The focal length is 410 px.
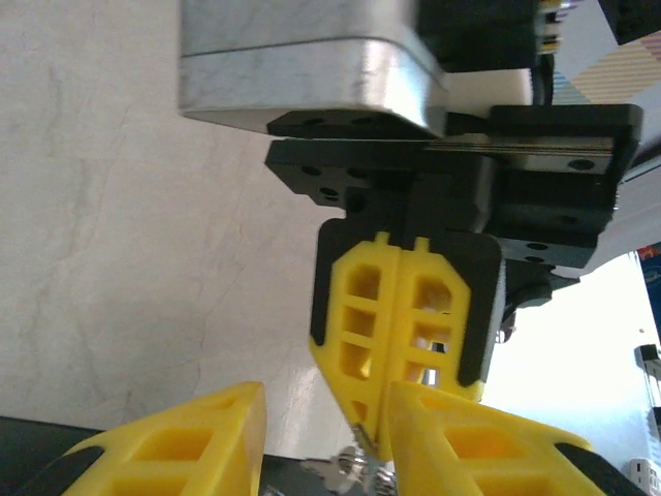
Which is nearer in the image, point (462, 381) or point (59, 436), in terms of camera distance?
point (462, 381)

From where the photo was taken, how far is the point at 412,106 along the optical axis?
6.4cm

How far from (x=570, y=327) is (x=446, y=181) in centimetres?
68.3

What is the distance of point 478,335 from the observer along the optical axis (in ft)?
0.331

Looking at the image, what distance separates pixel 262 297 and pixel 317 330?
0.907 ft

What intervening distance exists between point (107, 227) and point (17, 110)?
0.124 m

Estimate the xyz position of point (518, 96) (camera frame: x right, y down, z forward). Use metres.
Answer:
(0.050, -0.039, 0.104)

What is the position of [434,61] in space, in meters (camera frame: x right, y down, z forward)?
(0.018, -0.032, 0.068)

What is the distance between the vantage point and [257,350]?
36.8 cm

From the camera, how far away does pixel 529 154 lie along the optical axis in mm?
106

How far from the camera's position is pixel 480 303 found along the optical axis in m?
0.100

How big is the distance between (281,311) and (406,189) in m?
0.294

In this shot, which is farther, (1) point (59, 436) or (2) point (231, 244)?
(2) point (231, 244)

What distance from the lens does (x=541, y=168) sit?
0.112 metres

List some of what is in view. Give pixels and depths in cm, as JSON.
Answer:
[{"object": "pale table", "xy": [124, 258], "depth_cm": 33.7}]

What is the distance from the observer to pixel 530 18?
58mm

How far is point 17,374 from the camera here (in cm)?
27.3
